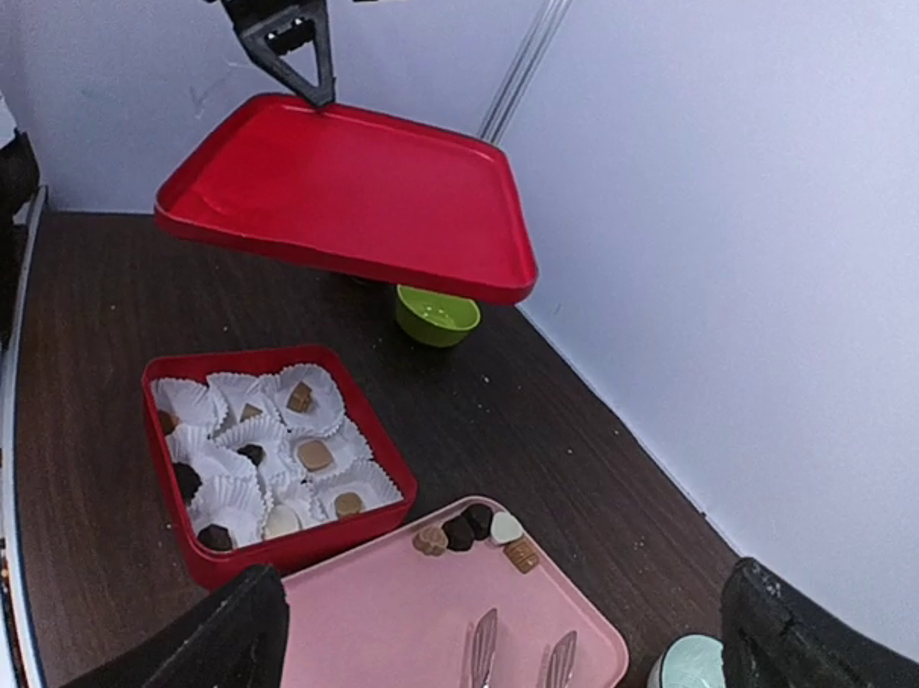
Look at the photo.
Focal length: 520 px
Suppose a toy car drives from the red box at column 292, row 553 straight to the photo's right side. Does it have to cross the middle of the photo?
yes

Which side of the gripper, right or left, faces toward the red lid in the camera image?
left

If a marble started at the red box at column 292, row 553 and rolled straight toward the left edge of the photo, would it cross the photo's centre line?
no

